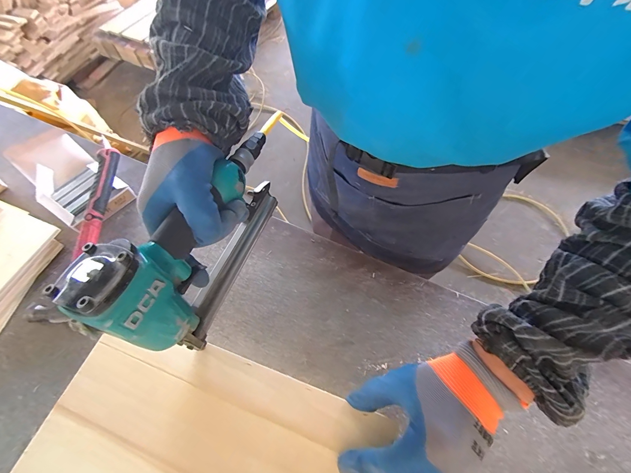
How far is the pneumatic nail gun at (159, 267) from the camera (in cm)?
30.3
